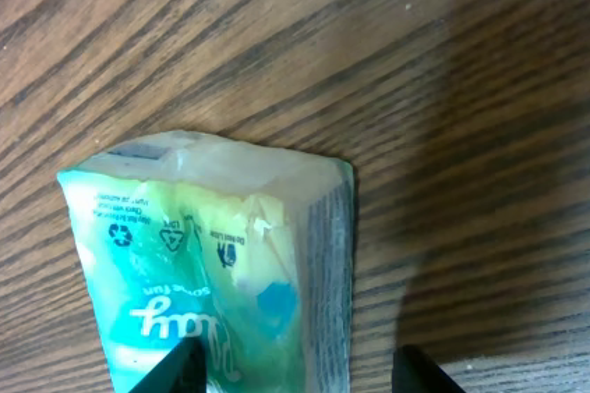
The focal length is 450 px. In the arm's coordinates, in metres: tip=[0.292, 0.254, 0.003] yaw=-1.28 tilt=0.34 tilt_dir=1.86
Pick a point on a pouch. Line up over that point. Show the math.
Pouch: pixel (221, 273)
Going straight down, the gripper lands at: (311, 367)
Error right in the image ≈ -0.012 m
Error up in the image ≈ 0.029 m
Image right, in the arm's axes = (cos(yaw), sin(yaw)) = (cos(-1.28), sin(-1.28)) = (0.287, -0.958)
Image up, in the arm's axes = (-sin(yaw), cos(yaw)) = (0.958, 0.287)
Move = error right × image right + error up × image up = -0.012 × (0.287, -0.958) + 0.029 × (0.958, 0.287) = (0.024, 0.020) m
New position = tip + move = (0.292, 0.254) + (0.024, 0.020) = (0.316, 0.274) m
Distance to move = √(0.024² + 0.020²) = 0.031 m
Lined up before the move (within 0.02 m)? 0.031 ≥ 0.02, so no
